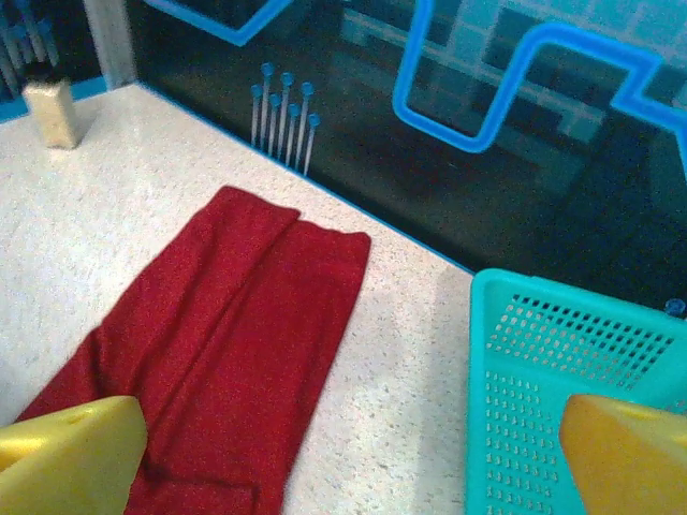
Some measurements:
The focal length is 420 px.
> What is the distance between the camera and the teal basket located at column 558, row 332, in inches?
Around 17.1 inches.
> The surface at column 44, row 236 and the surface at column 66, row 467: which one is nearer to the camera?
The surface at column 66, row 467.
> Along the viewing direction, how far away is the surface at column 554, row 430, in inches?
Around 16.4 inches.
